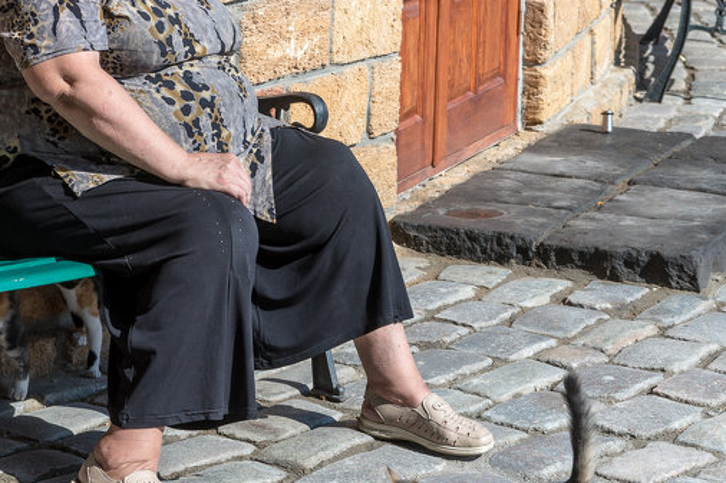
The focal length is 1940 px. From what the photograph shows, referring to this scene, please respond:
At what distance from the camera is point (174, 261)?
4.03 metres

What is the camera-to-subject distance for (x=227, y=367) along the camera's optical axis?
4.07m

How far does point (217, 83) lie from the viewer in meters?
4.38

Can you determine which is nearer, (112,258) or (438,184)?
(112,258)

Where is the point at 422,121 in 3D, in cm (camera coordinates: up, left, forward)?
(42, -21, 671)

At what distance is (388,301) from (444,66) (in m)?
2.47

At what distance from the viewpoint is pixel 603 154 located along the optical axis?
706 centimetres

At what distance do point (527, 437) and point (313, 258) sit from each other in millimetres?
662

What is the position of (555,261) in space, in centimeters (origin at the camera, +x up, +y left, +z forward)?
(-6, -58, 590)

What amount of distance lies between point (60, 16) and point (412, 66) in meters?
2.69

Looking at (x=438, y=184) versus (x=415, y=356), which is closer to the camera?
(x=415, y=356)

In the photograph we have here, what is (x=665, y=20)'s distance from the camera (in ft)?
29.9

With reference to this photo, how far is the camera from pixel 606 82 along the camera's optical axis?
27.5 feet

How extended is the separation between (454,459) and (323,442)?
1.02 ft

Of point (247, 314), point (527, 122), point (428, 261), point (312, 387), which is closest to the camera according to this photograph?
point (247, 314)

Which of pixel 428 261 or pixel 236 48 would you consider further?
pixel 428 261

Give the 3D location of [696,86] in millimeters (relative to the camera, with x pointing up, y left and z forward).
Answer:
(693, -1493, 8675)

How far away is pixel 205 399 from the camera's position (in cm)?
405

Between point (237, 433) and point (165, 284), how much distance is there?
0.68 m

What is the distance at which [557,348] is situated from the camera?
5220mm

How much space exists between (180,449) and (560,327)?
1.36m

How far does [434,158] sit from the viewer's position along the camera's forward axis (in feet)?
22.4

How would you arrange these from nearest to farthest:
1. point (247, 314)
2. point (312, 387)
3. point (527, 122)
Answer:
point (247, 314)
point (312, 387)
point (527, 122)
